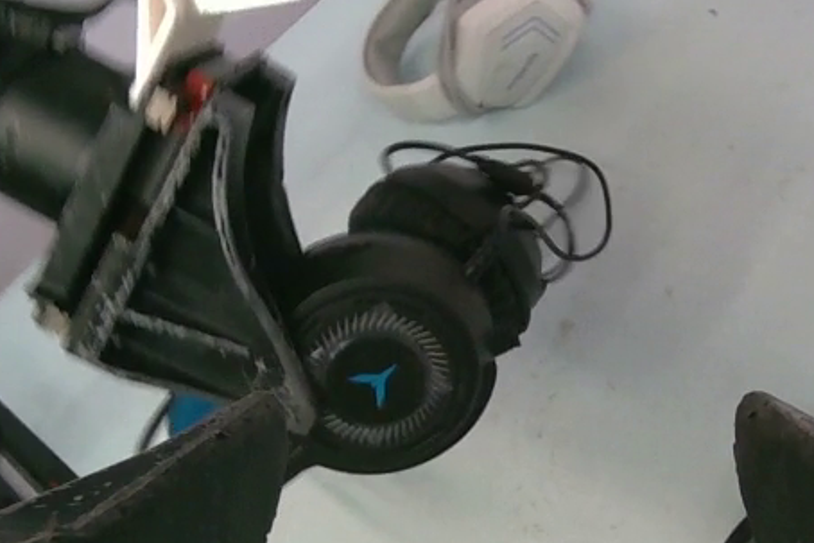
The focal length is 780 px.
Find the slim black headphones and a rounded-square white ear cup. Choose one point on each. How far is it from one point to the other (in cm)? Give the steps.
Slim black headphones: pixel (411, 296), depth ≈ 27.7 cm
Rounded-square white ear cup: pixel (522, 27), depth ≈ 58.6 cm
Gap in the image plane ≈ 21.7 cm
Depth gap = 58.6 - 27.7 = 30.9 cm
Distance = √(gap in the image plane² + depth gap²) = √(21.7² + 30.9²) = 37.8 cm
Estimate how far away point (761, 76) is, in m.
0.593
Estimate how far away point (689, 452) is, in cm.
43.9
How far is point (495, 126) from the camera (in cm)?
63.8
